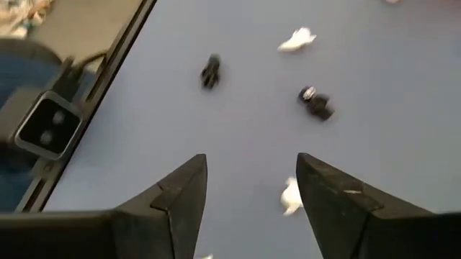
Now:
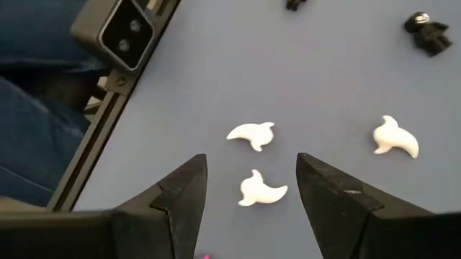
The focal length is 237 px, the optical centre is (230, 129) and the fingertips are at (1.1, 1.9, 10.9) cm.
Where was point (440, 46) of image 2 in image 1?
[327, 113]
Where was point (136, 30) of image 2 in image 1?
[59, 122]
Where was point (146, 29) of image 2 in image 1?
[71, 119]
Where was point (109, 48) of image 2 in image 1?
[31, 142]
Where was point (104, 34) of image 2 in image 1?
[22, 132]
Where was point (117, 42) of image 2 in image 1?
[39, 135]
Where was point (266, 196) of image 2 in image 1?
out of view
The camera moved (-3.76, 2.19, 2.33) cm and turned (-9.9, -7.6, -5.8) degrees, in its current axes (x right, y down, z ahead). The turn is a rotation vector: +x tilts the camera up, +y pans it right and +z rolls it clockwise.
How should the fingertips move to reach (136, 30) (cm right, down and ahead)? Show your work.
In image 1: (59, 122)
Lens distortion: small
Corrected for the turn = (59, 122) rotated by (9.9, 7.6, 5.8) degrees = (103, 68)
Parallax in y = 68 - 30 = 38 px
Pixels from centre = 68 - 129 = -61 px
Depth = (focal length × move down - pixels from centre × move ahead) / parallax = (237 × 2.19 - (-61) × 2.33) / 38 = (519.03 - (-142.13)) / 38 = 661.16 / 38 = 17.4 cm
Right of the camera = (x - centre x) × depth / focal length = (136 - 230) × 17.4 / 237 = -6.9 cm
Down from the camera = (y - centre y) × depth / focal length = (30 - 129) × 17.4 / 237 = -7.3 cm
From the fingertips = (right, down, depth) - fingertips = (-6.9, -7.3, 17.4) - (1.1, 1.9, 10.9) = (-8.0, -9.2, 6.5) cm
Between the fingers? no
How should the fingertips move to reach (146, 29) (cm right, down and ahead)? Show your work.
In image 1: (71, 119)
Lens distortion: small
Corrected for the turn = (71, 119) rotated by (9.9, 7.6, 5.8) degrees = (113, 66)
Parallax in y = 66 - 29 = 37 px
Pixels from centre = 66 - 129 = -63 px
Depth = (focal length × move down - pixels from centre × move ahead) / parallax = (237 × 2.19 - (-63) × 2.33) / 37 = (519.03 - (-146.79)) / 37 = 665.82 / 37 = 18.0 cm
Right of the camera = (x - centre x) × depth / focal length = (146 - 230) × 18.0 / 237 = -6.4 cm
Down from the camera = (y - centre y) × depth / focal length = (29 - 129) × 18.0 / 237 = -7.6 cm
From the fingertips = (right, down, depth) - fingertips = (-6.4, -7.6, 18.0) - (1.1, 1.9, 10.9) = (-7.5, -9.5, 7.1) cm
Between the fingers? no
